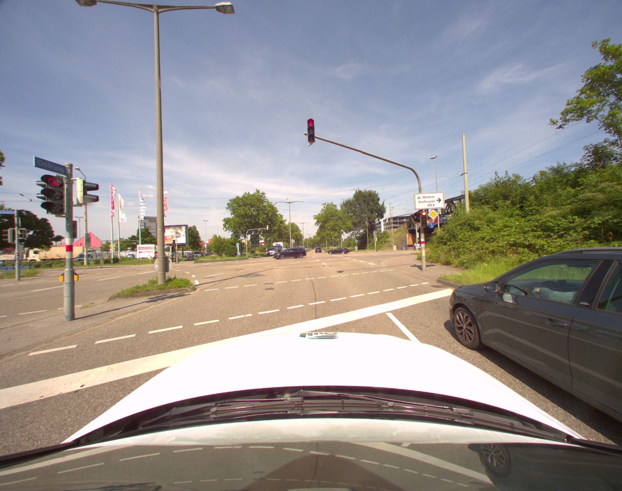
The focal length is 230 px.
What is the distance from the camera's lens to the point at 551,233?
9328mm

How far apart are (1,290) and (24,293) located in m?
2.35

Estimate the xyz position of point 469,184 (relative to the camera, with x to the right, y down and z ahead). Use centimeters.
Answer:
(1224, -471, 1850)

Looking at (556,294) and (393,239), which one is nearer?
(556,294)

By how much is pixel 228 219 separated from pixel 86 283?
3473cm

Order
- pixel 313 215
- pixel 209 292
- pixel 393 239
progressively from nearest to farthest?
pixel 209 292 → pixel 393 239 → pixel 313 215

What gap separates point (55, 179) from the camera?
491 cm

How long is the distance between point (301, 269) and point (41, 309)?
10.7m

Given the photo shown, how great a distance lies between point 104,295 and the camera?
8229 millimetres

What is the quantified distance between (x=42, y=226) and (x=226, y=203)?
26991 mm

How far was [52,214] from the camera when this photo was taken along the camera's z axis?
4.91 meters

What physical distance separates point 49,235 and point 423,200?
54.1 m

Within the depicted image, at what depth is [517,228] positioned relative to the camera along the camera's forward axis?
11.0 meters

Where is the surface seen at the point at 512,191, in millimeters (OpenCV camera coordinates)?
(14732, -3878, 17348)

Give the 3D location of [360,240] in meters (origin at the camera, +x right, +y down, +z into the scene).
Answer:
(13.77, -0.96, 70.54)

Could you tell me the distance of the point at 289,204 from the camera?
44.4m

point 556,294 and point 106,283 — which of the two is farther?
point 106,283

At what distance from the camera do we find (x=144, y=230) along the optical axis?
2275 inches

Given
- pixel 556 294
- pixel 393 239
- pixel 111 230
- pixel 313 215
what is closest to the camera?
pixel 556 294

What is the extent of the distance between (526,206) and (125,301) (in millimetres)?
23978

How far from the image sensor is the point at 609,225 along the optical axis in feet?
26.3

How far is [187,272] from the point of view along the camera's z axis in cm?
1600

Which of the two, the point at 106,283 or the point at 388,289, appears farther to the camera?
the point at 106,283
